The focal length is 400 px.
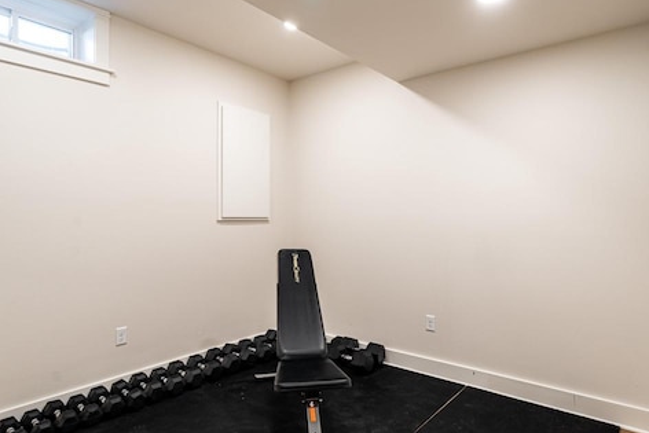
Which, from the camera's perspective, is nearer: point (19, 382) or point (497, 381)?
point (19, 382)

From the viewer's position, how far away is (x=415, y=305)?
10.7ft

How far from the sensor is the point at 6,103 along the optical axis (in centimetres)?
229

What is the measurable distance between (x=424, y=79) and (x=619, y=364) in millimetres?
2353

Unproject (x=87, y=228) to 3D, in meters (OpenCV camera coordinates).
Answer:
(-1.58, 0.08, 2.63)

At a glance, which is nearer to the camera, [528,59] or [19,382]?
[19,382]

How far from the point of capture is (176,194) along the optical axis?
315cm

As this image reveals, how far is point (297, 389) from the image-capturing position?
1.91 m

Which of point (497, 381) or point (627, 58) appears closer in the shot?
point (627, 58)

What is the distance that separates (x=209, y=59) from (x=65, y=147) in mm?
1435

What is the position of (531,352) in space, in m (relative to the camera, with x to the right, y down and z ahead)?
(1.39, 0.92, 2.69)

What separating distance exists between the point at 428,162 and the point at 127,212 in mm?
2304

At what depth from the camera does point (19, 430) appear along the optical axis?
2.09m

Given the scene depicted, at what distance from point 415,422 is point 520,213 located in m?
1.53

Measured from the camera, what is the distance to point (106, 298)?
8.94ft

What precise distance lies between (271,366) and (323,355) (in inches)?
43.8

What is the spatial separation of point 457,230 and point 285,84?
91.1 inches

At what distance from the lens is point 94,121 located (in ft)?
8.78

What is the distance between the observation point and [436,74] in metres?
3.15

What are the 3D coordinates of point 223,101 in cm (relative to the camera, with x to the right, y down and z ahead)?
(-89, -102, 352)

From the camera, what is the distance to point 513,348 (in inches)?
109
